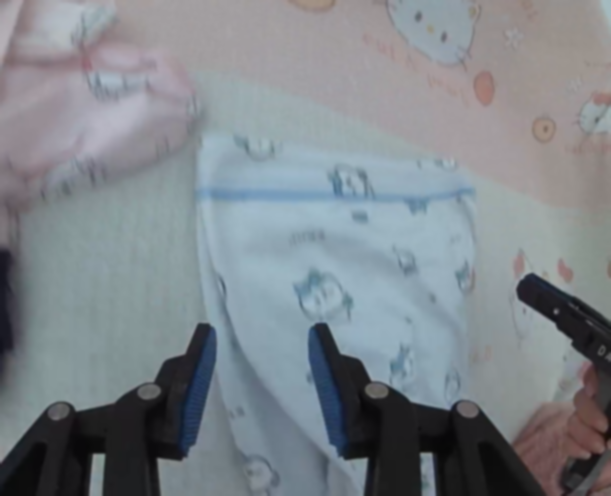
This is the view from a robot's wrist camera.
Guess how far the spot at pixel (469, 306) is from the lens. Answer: Approx. 23.0cm
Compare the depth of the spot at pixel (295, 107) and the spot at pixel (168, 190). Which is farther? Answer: The spot at pixel (295, 107)
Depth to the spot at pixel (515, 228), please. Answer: Approx. 29.7cm
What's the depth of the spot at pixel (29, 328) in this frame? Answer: Approx. 10.7cm
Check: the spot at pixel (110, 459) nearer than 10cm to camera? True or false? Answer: True
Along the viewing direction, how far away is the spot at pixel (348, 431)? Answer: Approx. 6.5cm
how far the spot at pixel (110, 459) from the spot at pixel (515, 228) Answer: Approx. 38.4cm
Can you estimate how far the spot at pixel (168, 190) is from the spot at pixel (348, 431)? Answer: Approx. 15.2cm
